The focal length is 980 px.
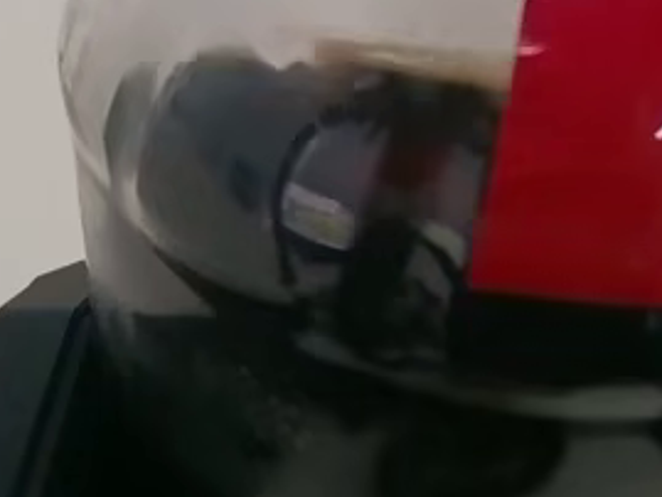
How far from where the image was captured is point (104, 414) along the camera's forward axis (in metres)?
0.07

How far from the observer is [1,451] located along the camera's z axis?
0.06m

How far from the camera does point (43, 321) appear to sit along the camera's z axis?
0.07 m

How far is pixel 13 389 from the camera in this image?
68mm

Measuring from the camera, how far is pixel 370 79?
6.6 centimetres

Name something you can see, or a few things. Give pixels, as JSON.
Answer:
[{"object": "drink", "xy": [390, 330]}]
